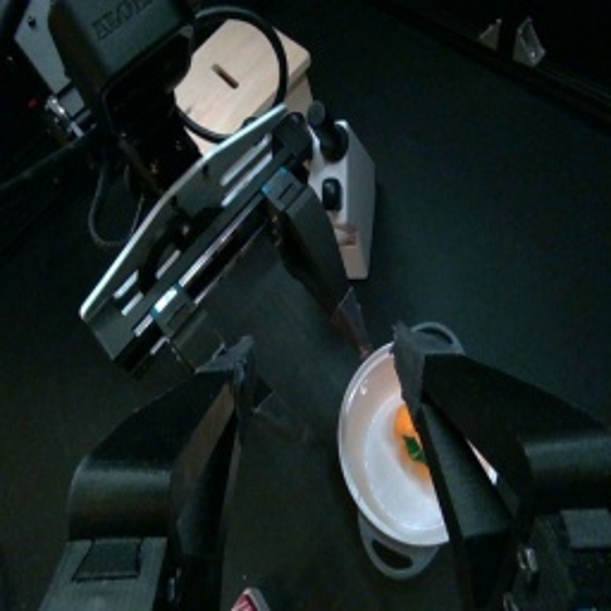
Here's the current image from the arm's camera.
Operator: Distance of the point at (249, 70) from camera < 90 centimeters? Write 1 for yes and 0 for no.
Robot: 1
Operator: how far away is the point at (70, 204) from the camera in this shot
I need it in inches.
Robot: 25.8 inches
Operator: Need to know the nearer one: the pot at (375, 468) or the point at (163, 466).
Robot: the point at (163, 466)
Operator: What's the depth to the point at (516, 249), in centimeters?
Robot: 37.1 centimeters
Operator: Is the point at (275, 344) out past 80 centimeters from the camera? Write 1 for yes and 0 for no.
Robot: 0
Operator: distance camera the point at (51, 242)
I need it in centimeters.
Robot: 62.3 centimeters
